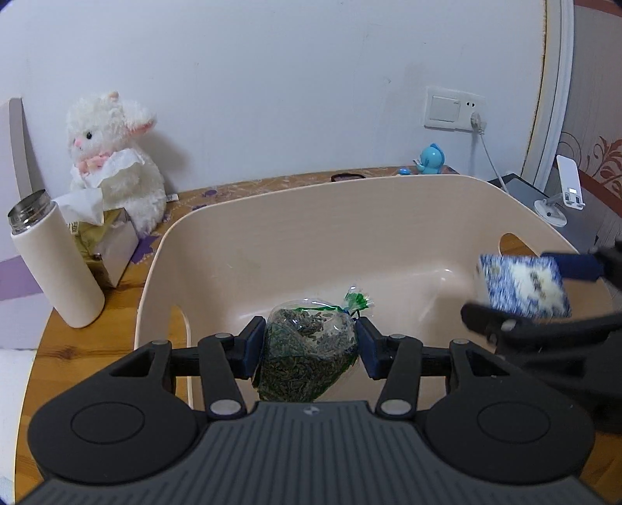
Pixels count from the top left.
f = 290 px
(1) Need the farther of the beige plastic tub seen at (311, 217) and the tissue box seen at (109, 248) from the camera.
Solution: The tissue box.
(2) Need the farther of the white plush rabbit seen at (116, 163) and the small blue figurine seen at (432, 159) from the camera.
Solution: The small blue figurine.
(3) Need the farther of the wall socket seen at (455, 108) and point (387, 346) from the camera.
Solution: The wall socket seen at (455, 108).
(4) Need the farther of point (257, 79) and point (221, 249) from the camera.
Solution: Point (257, 79).
